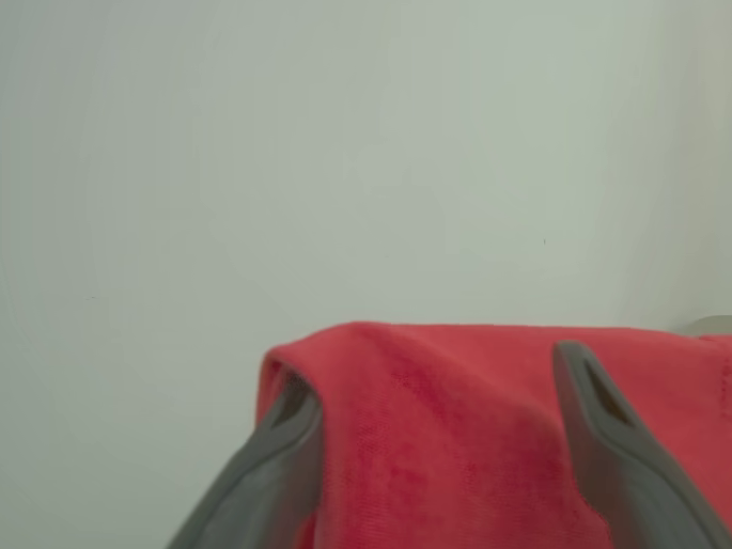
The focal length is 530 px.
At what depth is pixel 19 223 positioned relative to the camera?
0.454 metres

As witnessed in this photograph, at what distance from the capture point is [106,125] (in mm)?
480

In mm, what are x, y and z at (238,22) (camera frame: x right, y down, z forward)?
(-118, -239, 528)

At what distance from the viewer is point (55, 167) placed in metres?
0.464

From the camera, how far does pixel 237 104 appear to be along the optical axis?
0.539m

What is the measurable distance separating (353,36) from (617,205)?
612 mm

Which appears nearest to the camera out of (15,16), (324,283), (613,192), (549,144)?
(15,16)

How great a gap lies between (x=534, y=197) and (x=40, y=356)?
65.0 centimetres

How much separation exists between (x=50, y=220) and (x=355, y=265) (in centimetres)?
29.3

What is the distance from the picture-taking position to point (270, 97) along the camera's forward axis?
1.824ft

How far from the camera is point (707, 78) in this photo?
1026 millimetres

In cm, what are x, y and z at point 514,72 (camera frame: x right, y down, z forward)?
(21.5, -29.4, 74.1)

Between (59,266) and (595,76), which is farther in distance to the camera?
(595,76)

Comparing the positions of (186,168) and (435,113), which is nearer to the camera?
(186,168)

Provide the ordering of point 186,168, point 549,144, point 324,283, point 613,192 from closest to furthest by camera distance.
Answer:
point 186,168 → point 324,283 → point 549,144 → point 613,192

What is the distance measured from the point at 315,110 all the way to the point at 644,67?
0.729m

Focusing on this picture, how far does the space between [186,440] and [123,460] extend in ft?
0.181

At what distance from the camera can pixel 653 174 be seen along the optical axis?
1.009 m

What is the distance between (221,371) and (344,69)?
347 mm

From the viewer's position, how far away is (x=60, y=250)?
18.56 inches

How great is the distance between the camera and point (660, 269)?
108.2 cm

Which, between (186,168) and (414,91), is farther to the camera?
(414,91)

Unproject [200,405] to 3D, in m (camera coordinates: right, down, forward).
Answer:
(-0.159, 0.129, 0.547)
